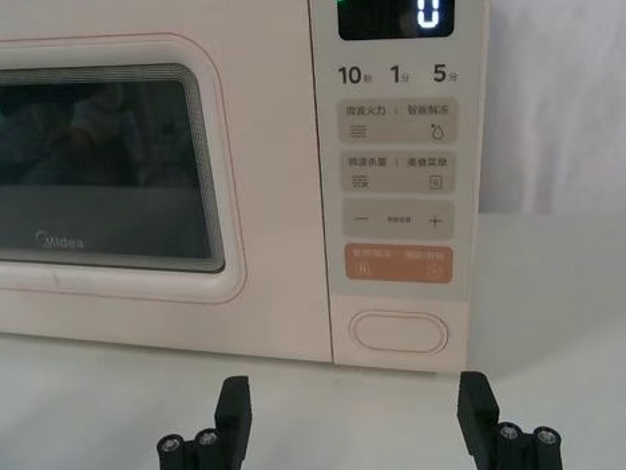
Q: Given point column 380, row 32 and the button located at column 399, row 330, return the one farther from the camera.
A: The button located at column 399, row 330 sits farther back.
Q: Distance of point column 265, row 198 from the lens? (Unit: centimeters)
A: It's 29.0 cm away.
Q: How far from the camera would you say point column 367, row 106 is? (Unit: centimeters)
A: Its depth is about 25.4 cm.
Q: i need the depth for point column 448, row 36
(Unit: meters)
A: I'd estimate 0.231 m.
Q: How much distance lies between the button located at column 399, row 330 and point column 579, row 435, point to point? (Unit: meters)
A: It's about 0.112 m.
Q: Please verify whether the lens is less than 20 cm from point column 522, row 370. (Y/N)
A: N.
